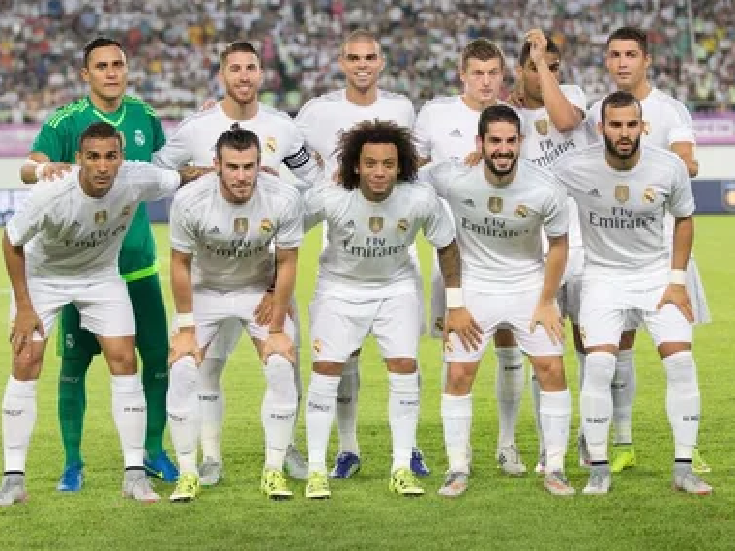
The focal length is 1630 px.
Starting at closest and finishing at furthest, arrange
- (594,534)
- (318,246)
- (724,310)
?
1. (594,534)
2. (724,310)
3. (318,246)

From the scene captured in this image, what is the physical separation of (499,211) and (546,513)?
5.49 ft

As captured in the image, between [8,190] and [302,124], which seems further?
[8,190]

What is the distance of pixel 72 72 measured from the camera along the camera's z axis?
42.2m

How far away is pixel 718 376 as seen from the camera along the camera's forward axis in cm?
1337

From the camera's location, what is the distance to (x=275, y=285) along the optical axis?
8.84 metres

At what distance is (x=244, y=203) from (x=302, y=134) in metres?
1.05

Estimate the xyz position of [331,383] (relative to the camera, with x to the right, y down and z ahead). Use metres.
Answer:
(-0.20, 0.59, 8.90)

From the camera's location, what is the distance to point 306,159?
9527 millimetres

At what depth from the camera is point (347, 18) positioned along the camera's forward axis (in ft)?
146

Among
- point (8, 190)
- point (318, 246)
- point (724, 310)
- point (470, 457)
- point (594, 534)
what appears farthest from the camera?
point (8, 190)

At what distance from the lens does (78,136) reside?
9.16 metres

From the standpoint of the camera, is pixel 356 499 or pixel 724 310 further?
pixel 724 310

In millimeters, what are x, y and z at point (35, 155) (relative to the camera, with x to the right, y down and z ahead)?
(-1803, -652, 8846)

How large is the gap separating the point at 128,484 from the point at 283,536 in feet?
4.60

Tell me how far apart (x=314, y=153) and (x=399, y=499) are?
2222 mm

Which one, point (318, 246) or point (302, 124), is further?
point (318, 246)

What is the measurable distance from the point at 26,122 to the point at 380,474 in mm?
31779

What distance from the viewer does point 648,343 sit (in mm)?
15879

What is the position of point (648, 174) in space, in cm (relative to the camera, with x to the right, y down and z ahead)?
(151, -54, 874)

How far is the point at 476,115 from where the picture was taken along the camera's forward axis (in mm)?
9570

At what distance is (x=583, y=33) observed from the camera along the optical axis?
4420 cm

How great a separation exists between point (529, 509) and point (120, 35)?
124 feet
